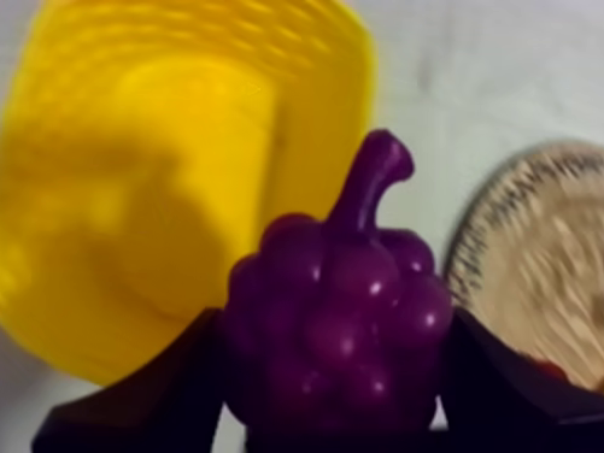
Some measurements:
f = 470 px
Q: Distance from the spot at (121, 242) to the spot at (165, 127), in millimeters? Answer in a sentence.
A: The distance from the spot at (165, 127) to the spot at (121, 242) is 89mm.
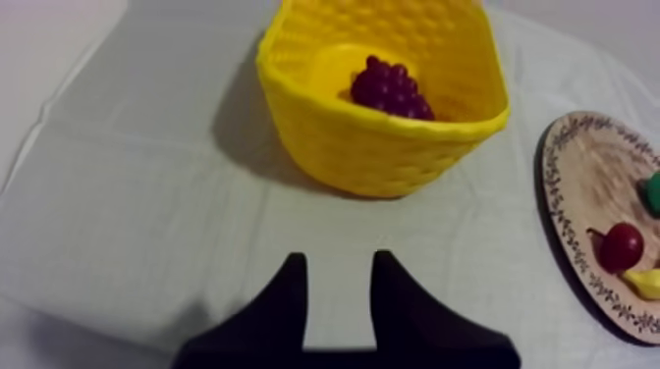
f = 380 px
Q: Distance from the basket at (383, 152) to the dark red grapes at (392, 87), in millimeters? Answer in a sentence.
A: The distance from the dark red grapes at (392, 87) to the basket at (383, 152) is 109mm.
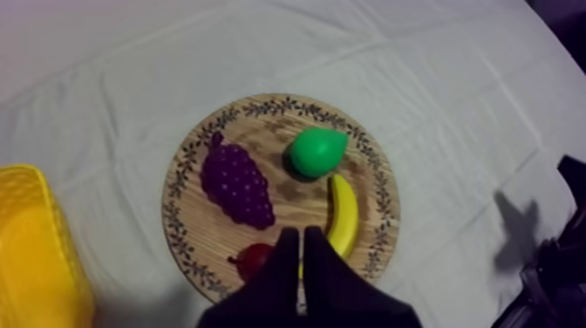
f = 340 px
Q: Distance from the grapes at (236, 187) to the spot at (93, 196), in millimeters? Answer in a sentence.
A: The distance from the spot at (93, 196) to the grapes at (236, 187) is 210mm.
